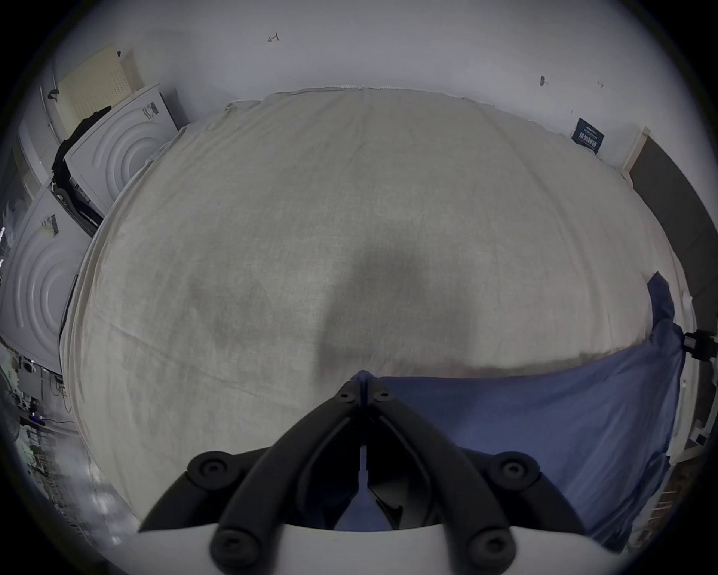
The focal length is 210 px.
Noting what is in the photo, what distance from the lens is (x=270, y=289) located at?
0.162 m

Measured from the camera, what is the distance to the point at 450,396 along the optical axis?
117 mm

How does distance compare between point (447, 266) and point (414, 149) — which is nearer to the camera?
point (447, 266)

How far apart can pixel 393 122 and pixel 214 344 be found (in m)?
0.404

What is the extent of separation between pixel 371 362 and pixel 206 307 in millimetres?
150

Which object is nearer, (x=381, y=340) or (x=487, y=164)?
(x=381, y=340)

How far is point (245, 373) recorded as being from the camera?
5.30 inches

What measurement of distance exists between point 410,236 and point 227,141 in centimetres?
44.8

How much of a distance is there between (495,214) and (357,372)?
0.202 m

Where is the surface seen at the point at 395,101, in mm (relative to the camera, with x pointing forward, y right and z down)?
(365, 84, -433)

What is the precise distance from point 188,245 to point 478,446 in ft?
1.094

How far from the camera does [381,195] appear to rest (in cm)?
20.1

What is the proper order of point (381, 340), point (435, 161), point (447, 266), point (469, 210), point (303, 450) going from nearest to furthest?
point (303, 450) → point (381, 340) → point (447, 266) → point (469, 210) → point (435, 161)

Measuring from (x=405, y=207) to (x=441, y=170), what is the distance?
0.087m

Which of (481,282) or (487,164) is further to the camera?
(487,164)

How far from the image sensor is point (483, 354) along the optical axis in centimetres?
13.1

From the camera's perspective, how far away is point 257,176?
237 millimetres

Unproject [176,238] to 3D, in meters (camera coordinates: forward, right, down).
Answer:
(0.202, -0.234, -0.064)

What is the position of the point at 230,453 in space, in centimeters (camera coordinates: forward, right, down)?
(10.8, -9.6, 12.3)

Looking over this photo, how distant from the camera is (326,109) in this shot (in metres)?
0.350

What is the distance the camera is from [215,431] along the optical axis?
115mm

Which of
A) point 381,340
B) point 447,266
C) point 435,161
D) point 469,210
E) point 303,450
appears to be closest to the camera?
point 303,450

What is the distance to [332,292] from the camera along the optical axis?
158 millimetres
